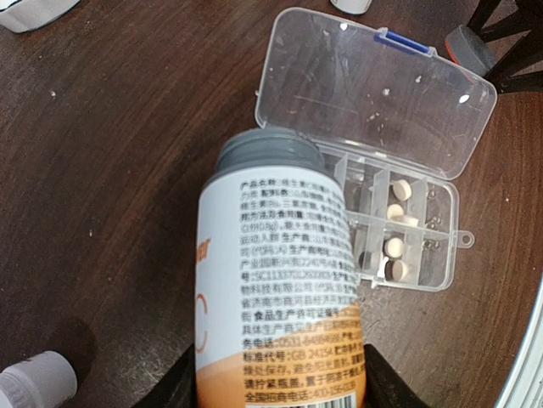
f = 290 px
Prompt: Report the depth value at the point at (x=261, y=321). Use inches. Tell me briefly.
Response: 2.5 in.

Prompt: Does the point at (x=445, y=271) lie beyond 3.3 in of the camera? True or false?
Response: True.

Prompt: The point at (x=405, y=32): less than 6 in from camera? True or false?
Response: False.

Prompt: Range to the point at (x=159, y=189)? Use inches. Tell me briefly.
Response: Around 5.9 in.

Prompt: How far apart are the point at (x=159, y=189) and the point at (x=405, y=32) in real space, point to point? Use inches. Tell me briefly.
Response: My estimate is 9.0 in.

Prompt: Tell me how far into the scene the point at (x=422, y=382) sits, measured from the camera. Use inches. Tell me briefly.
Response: 5.8 in, roughly.

